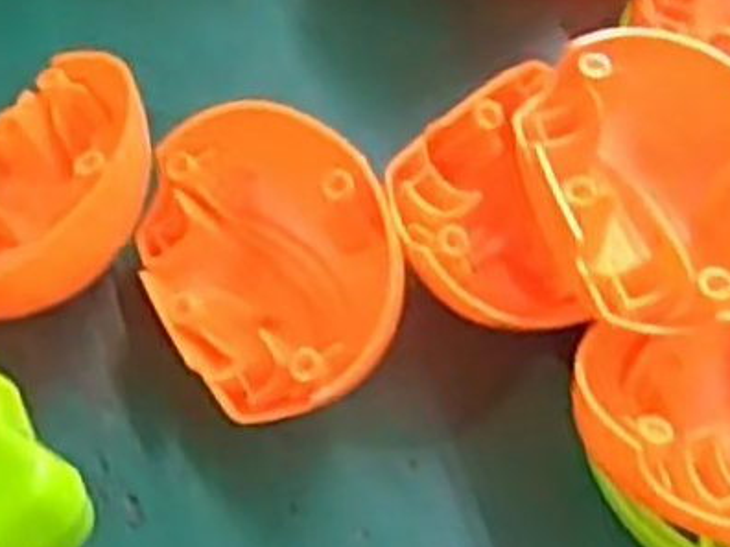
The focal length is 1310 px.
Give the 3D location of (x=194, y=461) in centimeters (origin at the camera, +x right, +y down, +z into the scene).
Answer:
(-4.7, 5.2, 36.0)

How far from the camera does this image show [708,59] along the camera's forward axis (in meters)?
0.361

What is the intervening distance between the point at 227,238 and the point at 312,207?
0.028m

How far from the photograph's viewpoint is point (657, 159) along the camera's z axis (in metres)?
0.377

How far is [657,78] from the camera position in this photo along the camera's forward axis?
1.212ft

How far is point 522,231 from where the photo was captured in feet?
1.291

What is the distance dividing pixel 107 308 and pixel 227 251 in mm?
39

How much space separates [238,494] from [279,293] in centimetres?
6.6

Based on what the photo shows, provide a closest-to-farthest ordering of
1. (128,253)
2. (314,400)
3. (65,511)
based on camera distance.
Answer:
(65,511) → (314,400) → (128,253)

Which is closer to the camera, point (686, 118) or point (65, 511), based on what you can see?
point (65, 511)

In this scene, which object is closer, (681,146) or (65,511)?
(65,511)

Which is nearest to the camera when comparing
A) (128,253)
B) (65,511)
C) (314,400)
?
(65,511)

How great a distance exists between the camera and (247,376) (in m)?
0.353

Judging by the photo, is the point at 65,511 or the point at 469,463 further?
the point at 469,463

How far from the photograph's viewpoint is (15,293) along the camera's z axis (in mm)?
342

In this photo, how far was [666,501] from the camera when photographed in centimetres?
31.9

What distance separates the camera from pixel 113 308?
15.02 inches

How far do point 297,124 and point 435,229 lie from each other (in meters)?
0.052

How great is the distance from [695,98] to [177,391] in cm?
16.5

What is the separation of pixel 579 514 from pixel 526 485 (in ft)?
0.054

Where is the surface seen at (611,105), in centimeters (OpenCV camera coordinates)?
(7.0, -4.8, 37.7)

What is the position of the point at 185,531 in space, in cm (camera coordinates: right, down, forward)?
(-4.9, 7.0, 35.1)

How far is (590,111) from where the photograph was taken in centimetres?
36.6
